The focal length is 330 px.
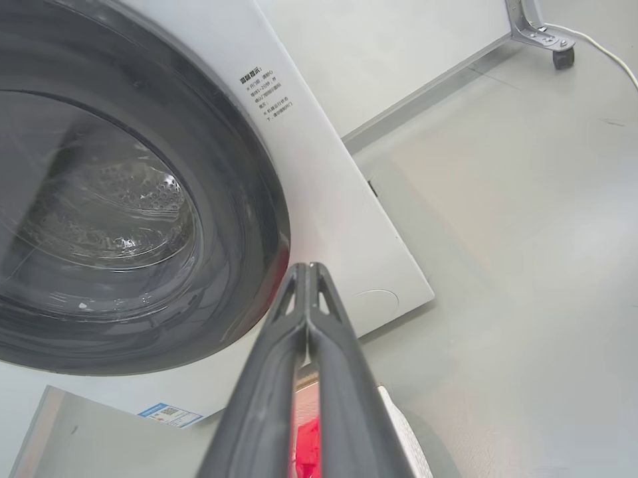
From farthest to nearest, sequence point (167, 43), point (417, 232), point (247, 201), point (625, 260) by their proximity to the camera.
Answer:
1. point (417, 232)
2. point (625, 260)
3. point (247, 201)
4. point (167, 43)

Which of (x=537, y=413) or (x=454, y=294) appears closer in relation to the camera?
(x=537, y=413)

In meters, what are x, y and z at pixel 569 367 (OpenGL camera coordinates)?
(0.330, -0.169, -0.419)

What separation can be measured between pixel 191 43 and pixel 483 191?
617mm

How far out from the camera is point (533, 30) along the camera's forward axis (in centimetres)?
83.7

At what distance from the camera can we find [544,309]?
0.48 m

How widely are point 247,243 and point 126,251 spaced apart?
7.55 inches

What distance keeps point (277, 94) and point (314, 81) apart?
615mm

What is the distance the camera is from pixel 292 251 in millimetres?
417

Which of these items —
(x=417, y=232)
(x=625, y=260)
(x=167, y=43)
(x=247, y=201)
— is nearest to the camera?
(x=167, y=43)

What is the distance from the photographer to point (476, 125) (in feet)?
2.71

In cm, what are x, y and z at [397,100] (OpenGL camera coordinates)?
(22.2, 39.6, -92.4)

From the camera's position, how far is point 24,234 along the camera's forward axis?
38.6cm

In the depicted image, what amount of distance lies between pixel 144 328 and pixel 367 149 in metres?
0.82

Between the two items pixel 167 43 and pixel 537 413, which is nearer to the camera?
pixel 167 43

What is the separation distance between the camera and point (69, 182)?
1.191 ft

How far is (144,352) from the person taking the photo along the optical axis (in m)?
0.45

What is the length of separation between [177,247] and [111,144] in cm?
14.3

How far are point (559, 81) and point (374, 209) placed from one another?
0.71 meters

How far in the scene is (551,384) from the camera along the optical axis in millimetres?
417

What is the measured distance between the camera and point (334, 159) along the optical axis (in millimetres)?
353

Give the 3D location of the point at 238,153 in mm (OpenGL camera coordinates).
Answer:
(-74, 78, -298)

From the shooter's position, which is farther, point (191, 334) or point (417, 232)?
point (417, 232)
